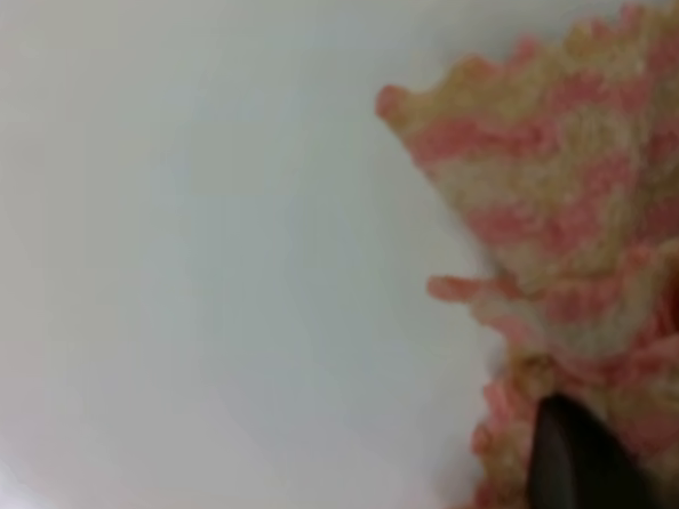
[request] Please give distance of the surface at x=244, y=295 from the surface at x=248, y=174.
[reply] 2.3 cm
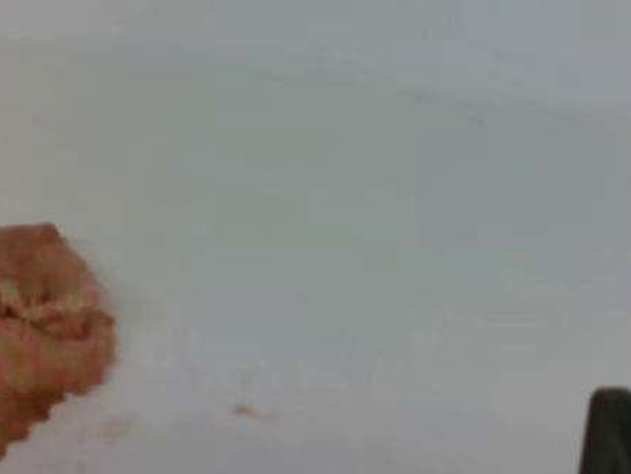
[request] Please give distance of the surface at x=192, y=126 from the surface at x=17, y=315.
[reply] 19.6 cm
